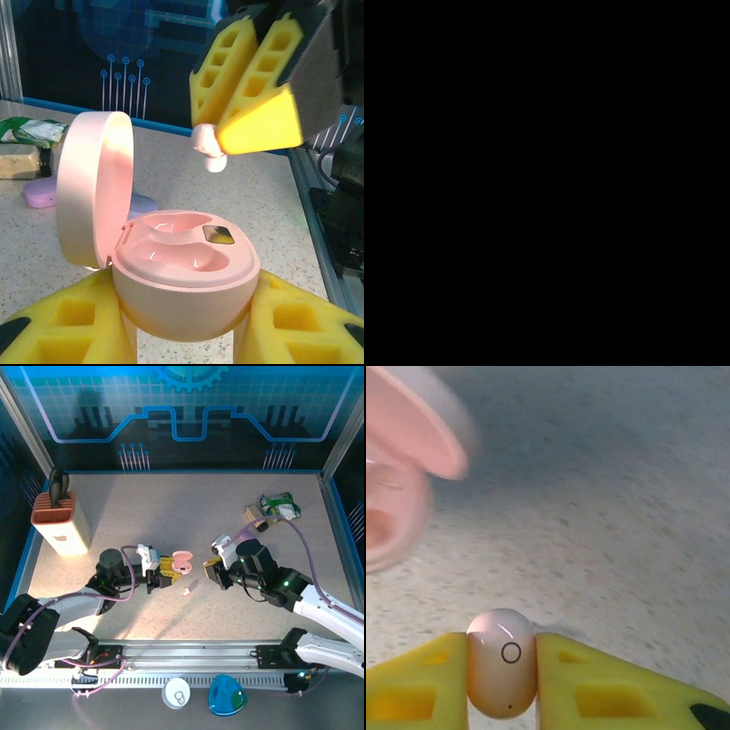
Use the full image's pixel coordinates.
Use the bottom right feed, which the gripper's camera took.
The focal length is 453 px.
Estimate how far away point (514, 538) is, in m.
0.32
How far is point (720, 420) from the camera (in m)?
0.34
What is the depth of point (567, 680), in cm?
7.0
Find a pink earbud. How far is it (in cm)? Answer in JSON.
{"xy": [501, 661], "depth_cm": 8.6}
